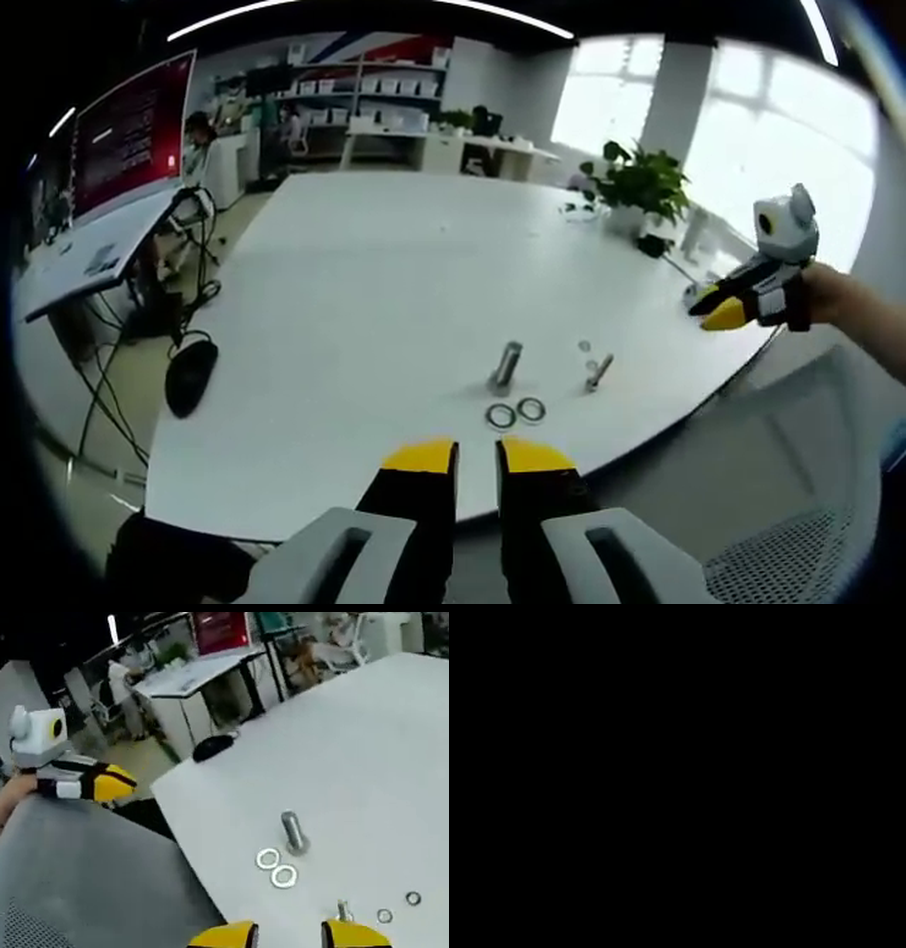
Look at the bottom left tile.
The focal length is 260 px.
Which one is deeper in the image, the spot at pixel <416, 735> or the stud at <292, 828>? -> the spot at pixel <416, 735>
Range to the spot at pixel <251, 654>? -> 27 inches
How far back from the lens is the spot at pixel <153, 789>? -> 26 inches
